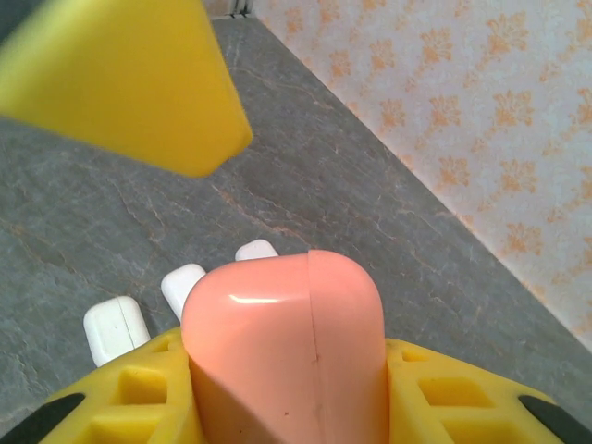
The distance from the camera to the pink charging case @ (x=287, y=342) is 70mm.
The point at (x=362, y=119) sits 647mm from the camera.
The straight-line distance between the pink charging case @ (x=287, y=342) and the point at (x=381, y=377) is 23mm.
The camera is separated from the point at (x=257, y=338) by 70mm.
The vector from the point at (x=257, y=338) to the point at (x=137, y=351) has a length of 30mm.
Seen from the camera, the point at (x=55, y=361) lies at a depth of 291mm.
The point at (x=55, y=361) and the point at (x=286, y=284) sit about 312mm from each other.
